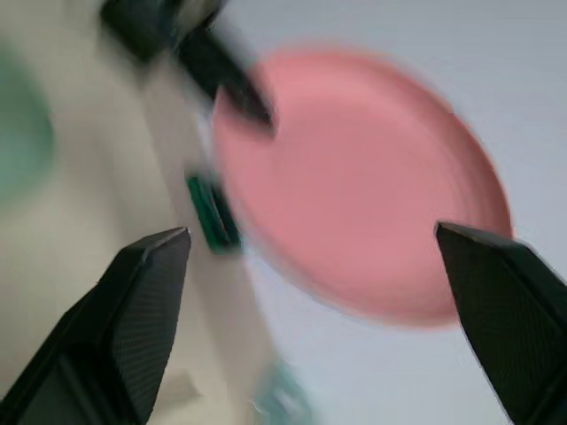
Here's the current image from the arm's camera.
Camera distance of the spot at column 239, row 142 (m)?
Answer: 0.213 meters.
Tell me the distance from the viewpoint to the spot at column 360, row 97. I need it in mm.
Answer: 269 millimeters.
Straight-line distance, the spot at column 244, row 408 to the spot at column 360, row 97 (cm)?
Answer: 41.1 centimeters.
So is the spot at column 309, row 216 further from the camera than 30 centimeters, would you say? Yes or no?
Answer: No.
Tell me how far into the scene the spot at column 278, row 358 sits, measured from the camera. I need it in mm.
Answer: 600 millimeters.
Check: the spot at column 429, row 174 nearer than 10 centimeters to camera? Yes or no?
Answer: No.
